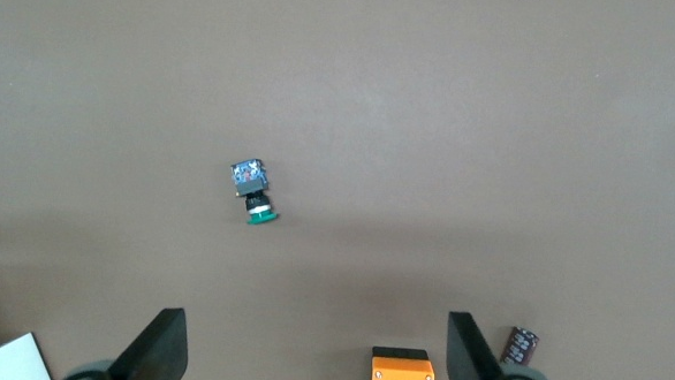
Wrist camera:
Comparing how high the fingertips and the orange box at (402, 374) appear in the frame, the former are higher.
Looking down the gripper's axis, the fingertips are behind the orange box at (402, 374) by 33cm.
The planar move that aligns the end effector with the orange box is 7cm right and 23cm down.
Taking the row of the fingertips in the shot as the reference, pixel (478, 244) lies above it.
